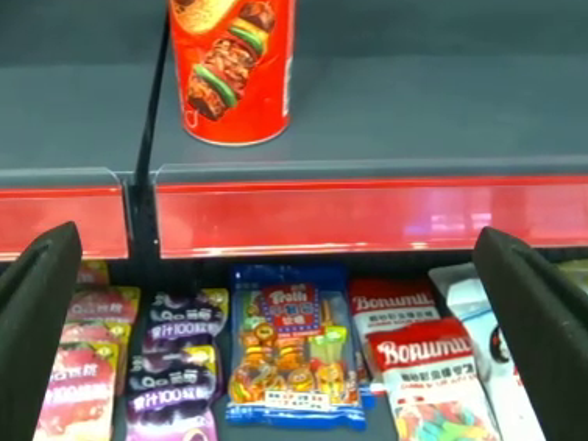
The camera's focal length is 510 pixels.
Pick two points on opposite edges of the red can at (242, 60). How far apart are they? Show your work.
True size ≈ 6.1 cm
Edges: (175, 60), (290, 60)
Apparent size = 290 − 175 = 115 px
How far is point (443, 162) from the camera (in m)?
0.276
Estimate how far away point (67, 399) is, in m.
0.596
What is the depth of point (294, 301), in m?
0.684
